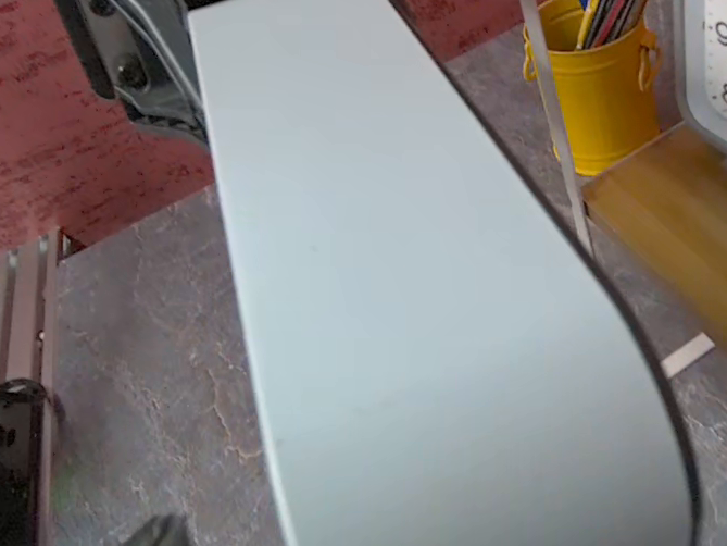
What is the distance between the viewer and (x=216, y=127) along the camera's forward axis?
116mm

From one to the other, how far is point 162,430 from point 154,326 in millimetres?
105

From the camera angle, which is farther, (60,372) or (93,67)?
(60,372)

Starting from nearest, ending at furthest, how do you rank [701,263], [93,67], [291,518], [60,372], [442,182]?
1. [291,518]
2. [442,182]
3. [93,67]
4. [701,263]
5. [60,372]

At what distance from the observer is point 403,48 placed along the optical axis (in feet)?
0.404

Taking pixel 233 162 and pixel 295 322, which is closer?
pixel 295 322

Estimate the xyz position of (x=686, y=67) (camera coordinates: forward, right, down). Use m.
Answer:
(0.318, 0.153, -0.090)

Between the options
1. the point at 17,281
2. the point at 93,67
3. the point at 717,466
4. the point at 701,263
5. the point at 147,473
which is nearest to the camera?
the point at 93,67

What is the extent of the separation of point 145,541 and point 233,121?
0.054m

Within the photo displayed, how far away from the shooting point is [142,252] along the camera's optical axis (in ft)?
2.432

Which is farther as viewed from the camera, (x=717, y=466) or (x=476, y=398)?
(x=717, y=466)

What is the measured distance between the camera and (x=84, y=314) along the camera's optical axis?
0.708 m

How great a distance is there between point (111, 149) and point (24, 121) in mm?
79

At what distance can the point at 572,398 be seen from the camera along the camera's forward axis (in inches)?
2.96

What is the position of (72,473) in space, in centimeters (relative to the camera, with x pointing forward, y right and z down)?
(59.2, -19.6, 12.4)

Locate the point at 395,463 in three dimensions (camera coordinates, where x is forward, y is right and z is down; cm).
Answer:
(7.5, 0.4, 1.7)

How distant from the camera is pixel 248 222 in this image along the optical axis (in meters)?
0.098

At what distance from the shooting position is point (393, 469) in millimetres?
75

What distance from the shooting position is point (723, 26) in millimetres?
294

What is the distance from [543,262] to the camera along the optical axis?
84mm

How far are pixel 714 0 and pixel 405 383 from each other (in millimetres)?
288

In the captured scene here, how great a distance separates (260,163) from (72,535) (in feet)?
1.663

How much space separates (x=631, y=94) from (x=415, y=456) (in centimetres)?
51.6
